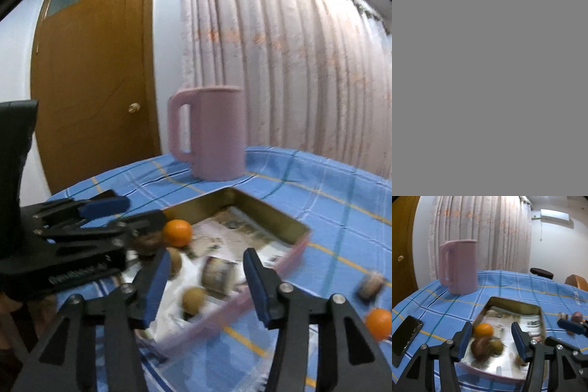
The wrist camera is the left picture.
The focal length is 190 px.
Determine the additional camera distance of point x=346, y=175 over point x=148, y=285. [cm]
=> Point x=346, y=175 is 21.4 cm farther back.
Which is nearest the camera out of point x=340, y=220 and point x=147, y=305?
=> Point x=147, y=305 is closer to the camera.
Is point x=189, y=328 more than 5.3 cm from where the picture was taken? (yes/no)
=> Yes
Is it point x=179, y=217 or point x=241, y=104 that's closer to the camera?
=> Should be point x=179, y=217.
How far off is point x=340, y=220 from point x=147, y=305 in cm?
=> Best guess: 31.8 cm.
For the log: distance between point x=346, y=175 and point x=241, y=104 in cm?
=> 27.5 cm
